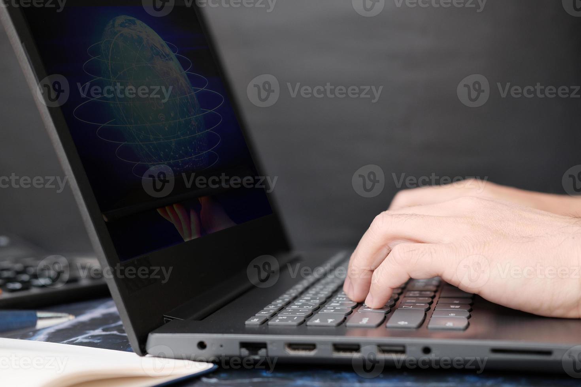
Query: Please tell me the depth of the keyboard key at (448, 324) as seen from the camera. Roughly is fine.
Result: approximately 35 cm
Query: quick check: the spot at pixel (184, 139) or the laptop keyboard at (357, 314) closer to cam?
Result: the laptop keyboard at (357, 314)
Query: does the spot at pixel (108, 241) exceed 80 cm in distance from the camera
Reply YES or NO.
Result: NO
